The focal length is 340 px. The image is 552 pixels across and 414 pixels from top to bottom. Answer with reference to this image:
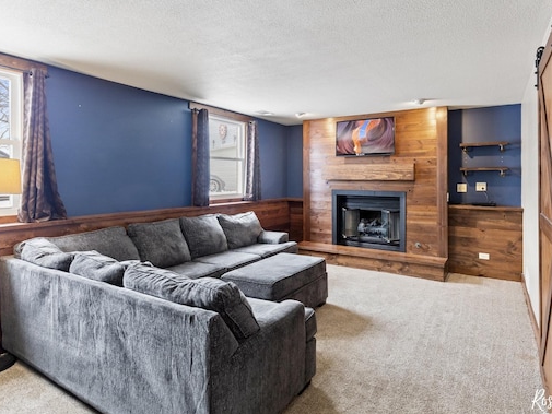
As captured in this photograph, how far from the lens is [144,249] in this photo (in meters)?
3.44

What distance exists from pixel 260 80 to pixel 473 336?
3.09 metres

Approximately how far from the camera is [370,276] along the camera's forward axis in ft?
14.7

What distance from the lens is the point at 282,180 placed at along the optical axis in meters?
6.31

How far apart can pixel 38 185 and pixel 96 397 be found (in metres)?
1.90

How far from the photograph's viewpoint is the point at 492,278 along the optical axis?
4.29 metres

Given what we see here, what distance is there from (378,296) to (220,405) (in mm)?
2681

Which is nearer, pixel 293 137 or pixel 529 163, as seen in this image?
pixel 529 163

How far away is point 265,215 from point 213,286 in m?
3.96

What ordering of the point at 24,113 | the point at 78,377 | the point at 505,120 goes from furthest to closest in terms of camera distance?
the point at 505,120 → the point at 24,113 → the point at 78,377

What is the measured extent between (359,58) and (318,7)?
92cm

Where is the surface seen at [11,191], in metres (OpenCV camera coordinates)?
(-1.78, -0.10, 2.46)

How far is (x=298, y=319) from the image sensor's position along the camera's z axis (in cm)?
200

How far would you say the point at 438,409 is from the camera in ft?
6.16

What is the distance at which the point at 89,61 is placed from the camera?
119 inches

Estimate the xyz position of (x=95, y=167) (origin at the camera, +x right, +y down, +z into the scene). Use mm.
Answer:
(-1775, -391, 3535)

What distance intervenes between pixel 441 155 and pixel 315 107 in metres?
1.85

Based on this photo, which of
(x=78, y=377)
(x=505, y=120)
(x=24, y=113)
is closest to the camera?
(x=78, y=377)

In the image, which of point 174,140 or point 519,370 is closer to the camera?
point 519,370

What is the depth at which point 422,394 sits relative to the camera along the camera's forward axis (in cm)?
201

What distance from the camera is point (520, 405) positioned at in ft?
6.10

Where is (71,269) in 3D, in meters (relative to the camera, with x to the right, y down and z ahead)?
(-1.25, 0.38, 2.21)

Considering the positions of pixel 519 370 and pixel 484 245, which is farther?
pixel 484 245
